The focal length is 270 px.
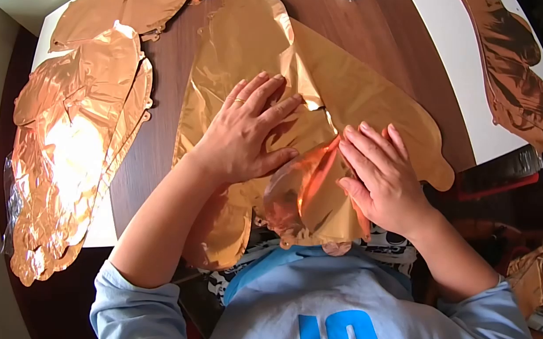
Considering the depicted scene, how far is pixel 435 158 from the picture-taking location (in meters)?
0.329

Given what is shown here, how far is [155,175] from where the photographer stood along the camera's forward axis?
36.2 cm

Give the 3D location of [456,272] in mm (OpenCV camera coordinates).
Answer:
(233, 145, 272)

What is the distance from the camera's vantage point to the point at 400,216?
0.934ft

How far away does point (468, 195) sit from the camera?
0.566 metres

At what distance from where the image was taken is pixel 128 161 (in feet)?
1.210

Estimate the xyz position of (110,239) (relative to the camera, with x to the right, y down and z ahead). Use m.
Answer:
(-0.254, 0.117, 0.361)

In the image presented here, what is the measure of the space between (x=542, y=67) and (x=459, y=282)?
0.488 meters

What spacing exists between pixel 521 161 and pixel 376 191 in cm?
63.7

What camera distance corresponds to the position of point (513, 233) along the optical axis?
0.590m

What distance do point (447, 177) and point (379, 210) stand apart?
13.2 centimetres

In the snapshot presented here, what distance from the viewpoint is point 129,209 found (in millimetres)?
359

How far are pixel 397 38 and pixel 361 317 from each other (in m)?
0.390

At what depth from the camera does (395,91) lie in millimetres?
343

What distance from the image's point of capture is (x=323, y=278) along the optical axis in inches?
15.30

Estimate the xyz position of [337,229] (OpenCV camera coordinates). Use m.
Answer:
(0.080, 0.077, 0.326)

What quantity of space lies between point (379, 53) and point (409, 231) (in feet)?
0.848

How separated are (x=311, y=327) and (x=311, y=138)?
0.233 metres
